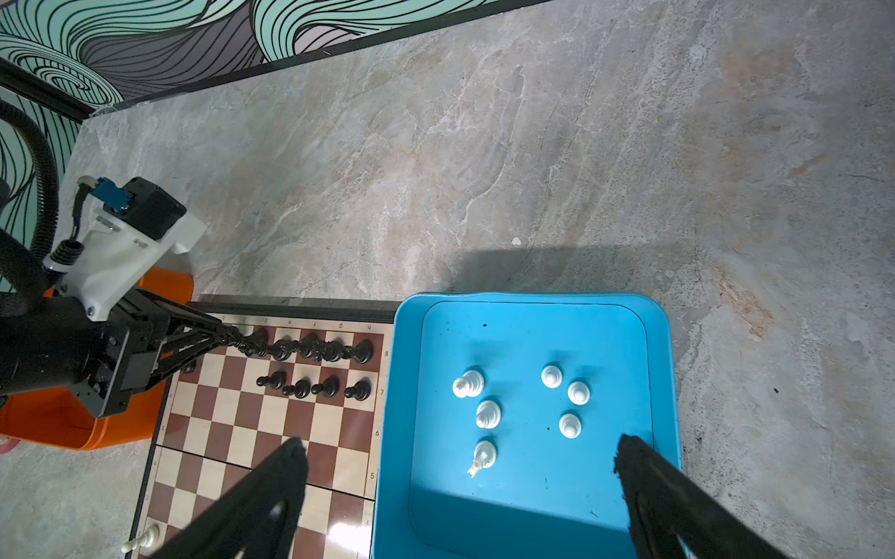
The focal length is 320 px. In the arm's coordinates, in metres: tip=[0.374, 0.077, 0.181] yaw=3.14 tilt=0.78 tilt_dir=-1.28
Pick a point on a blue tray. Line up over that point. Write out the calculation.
Blue tray: pixel (533, 508)
Where the gripper would land: (516, 401)
Error right in the picture ~ 0.008 m
Error up in the picture ~ -0.070 m
Picture right, in the arm's axes = (cos(yaw), sin(yaw)) = (cos(3.14), sin(3.14)) = (-1.000, 0.002)
Picture up, in the arm's axes = (-sin(yaw), cos(yaw)) = (-0.002, -1.000)
Move = error right * picture right + error up * picture up = 0.008 * (-1.000, 0.002) + (-0.070) * (-0.002, -1.000) = (-0.008, 0.070) m
Goal = tip + move = (0.374, 0.077) + (-0.008, 0.070) = (0.366, 0.147) m
Length of the move = sqrt((-0.008)**2 + 0.070**2) = 0.070 m
Lined up before moving (within 0.02 m)? 0.070 >= 0.02, so no
